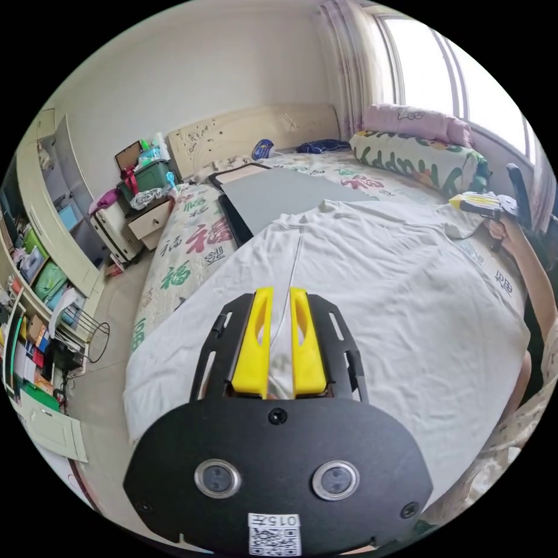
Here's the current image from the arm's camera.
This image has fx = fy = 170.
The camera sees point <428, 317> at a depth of 26.5 cm.
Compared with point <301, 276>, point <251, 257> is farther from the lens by 8.6 cm.
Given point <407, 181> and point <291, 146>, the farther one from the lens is point <291, 146>.
